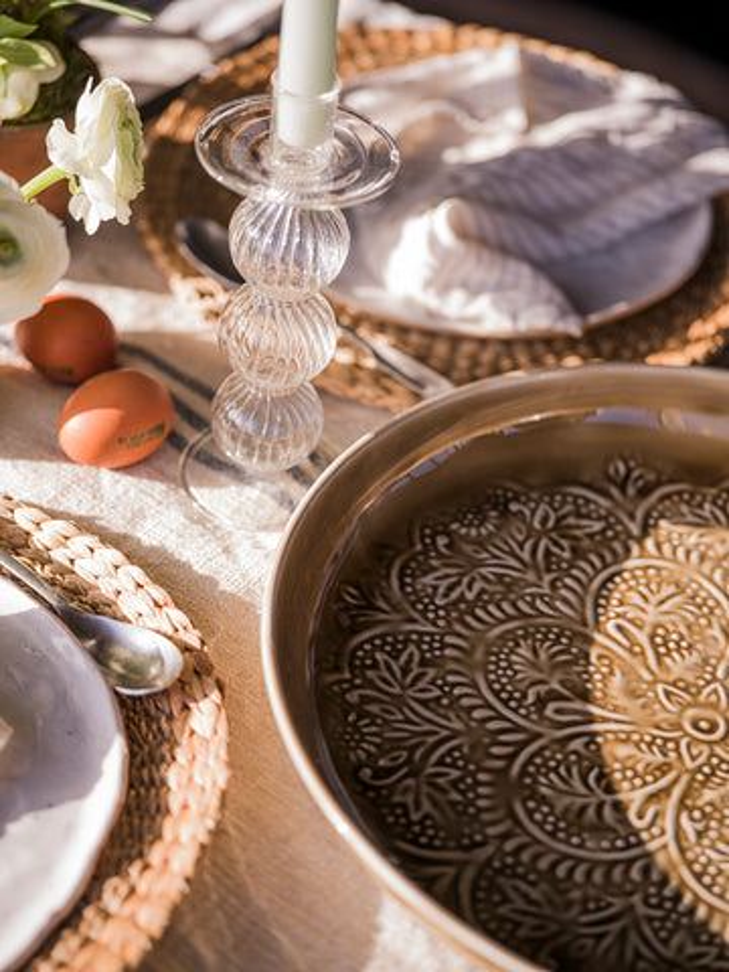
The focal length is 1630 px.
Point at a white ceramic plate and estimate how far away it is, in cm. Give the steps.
Position in the image: (578, 276)
Endpoints: (335, 296), (703, 256)
Size in pixels = sqrt((703 - 335)^2 + (296 - 256)^2) = 370 px
Actual size: about 21.1 cm
Distance from the camera = focal length * actual size / size in pixels = 1630 * 21.1 / 370 = 93.0 cm
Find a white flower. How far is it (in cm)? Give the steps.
Position in the image: (100, 154)
Endpoints: (94, 231), (106, 79)
Size in pixels = sqrt((106 - 94)^2 + (231 - 79)^2) = 152 px
Actual size: about 6.5 cm
Distance from the camera = focal length * actual size / size in pixels = 1630 * 6.5 / 152 = 69.7 cm
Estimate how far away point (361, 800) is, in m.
0.671
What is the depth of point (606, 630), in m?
0.744
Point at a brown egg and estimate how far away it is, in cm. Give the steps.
Position in the image: (116, 420)
Endpoints: (61, 444), (169, 393)
Size in pixels = sqrt((169 - 61)^2 + (444 - 393)^2) = 119 px
Actual size: about 5.8 cm
Distance from the camera = focal length * actual size / size in pixels = 1630 * 5.8 / 119 = 79.4 cm
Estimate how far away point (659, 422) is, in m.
0.821
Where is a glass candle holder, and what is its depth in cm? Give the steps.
Position in the image: (282, 262)
Endpoints: (258, 472), (302, 96)
Size in pixels = sqrt((302 - 258)^2 + (472 - 96)^2) = 379 px
Actual size: about 17.1 cm
Distance from the camera = focal length * actual size / size in pixels = 1630 * 17.1 / 379 = 73.5 cm
